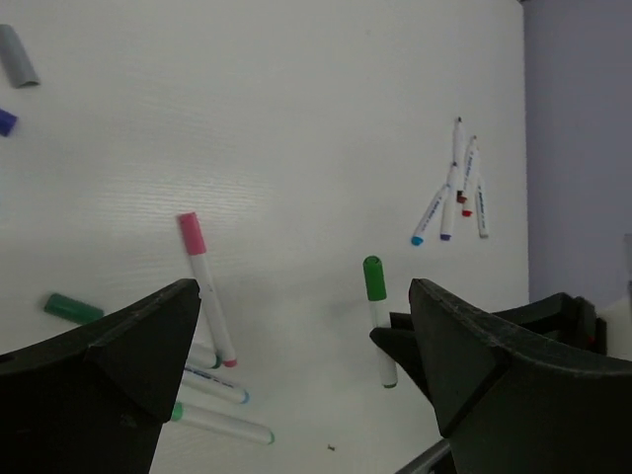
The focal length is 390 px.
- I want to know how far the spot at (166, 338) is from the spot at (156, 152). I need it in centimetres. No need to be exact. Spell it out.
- nineteen centimetres
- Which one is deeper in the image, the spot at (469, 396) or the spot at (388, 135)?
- the spot at (388, 135)
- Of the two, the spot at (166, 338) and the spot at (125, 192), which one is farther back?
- the spot at (125, 192)
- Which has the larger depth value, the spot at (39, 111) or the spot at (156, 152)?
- the spot at (156, 152)
